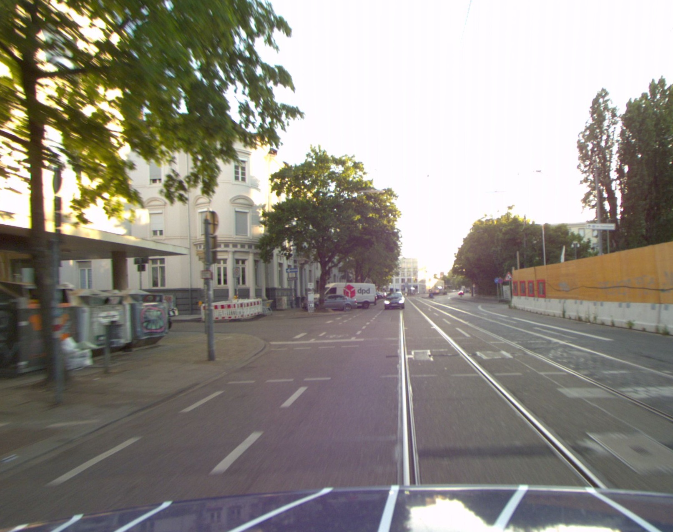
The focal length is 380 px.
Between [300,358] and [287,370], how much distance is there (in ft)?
5.00

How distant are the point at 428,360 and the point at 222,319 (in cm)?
1753

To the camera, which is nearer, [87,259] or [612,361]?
[612,361]

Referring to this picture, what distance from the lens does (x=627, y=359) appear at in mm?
7619

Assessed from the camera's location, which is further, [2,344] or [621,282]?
[621,282]

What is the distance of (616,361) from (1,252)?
1563 centimetres

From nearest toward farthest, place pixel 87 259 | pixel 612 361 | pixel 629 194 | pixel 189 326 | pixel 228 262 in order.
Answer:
pixel 612 361 < pixel 87 259 < pixel 189 326 < pixel 228 262 < pixel 629 194

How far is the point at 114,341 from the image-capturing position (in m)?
8.18

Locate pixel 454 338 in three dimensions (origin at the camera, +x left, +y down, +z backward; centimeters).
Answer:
(-409, 246, -1226)

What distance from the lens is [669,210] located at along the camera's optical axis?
127 ft

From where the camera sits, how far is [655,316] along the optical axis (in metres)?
11.3

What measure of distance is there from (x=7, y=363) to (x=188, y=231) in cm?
2297

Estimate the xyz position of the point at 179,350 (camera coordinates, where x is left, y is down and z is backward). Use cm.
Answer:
(441, 249, -1175)

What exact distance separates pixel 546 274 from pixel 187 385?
67.7 ft

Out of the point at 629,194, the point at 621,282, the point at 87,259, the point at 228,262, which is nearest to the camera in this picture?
the point at 621,282

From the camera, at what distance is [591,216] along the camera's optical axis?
38042 millimetres

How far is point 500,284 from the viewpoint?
1969 inches

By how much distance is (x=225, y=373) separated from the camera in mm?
8882

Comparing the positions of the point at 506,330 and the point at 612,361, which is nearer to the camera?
the point at 612,361

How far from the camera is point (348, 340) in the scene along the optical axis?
43.2 ft

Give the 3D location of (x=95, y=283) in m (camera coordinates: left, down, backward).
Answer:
(17.24, 1.45, -31.26)

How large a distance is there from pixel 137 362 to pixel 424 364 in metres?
6.85

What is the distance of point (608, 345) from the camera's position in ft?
31.4
